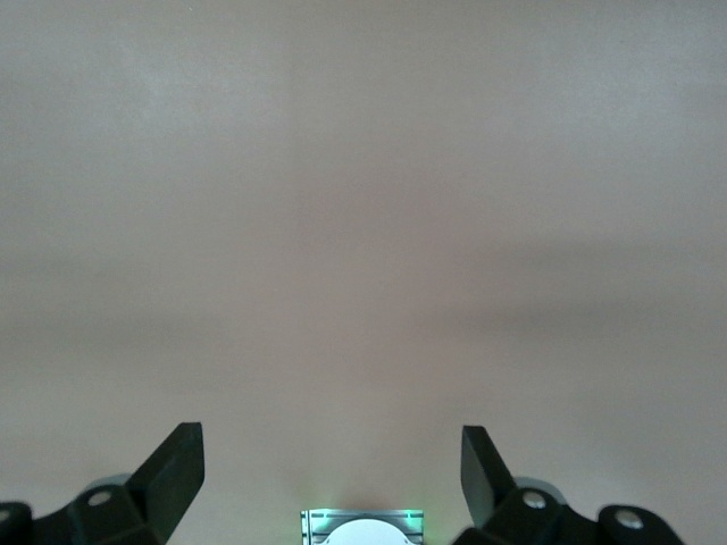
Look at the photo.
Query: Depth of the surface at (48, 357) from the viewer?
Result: 0.623 m
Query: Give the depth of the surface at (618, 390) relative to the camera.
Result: 0.632 m
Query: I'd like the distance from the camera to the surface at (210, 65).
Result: 0.513 m
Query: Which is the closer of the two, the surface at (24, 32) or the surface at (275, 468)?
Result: The surface at (24, 32)
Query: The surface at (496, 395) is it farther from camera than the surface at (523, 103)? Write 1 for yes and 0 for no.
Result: 1
